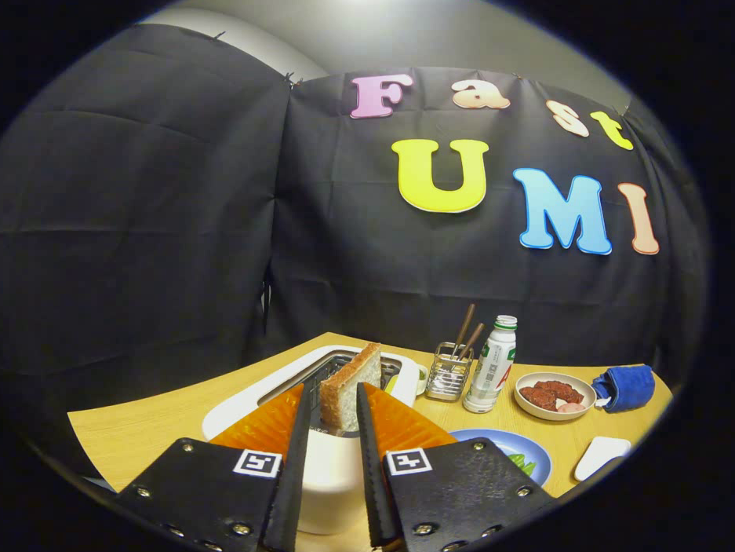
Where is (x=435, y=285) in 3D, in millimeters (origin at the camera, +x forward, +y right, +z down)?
(710, 197, 30)

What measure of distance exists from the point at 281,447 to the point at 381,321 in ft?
2.297

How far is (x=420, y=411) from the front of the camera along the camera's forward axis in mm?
385

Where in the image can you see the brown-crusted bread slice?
(349, 387)

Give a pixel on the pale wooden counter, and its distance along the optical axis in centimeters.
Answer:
(157, 428), 19.8 centimeters

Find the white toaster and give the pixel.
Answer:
(329,463)

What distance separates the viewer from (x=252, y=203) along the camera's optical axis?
76.5 cm

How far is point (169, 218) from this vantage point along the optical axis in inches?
19.82

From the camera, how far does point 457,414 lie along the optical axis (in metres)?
0.366

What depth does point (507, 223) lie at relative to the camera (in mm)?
646

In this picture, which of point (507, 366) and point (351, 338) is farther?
point (351, 338)

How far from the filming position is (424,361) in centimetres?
62.9

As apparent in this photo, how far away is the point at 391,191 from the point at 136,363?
3.145 ft

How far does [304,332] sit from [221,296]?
319 millimetres

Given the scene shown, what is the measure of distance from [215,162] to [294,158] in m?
0.316

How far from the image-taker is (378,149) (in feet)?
2.522

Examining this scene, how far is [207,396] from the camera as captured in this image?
33.5 centimetres

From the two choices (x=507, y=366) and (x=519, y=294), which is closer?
(x=507, y=366)

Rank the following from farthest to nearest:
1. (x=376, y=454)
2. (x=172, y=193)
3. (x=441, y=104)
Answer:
(x=441, y=104) → (x=172, y=193) → (x=376, y=454)

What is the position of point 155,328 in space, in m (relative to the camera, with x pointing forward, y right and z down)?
(0.486, -0.563, 0.165)
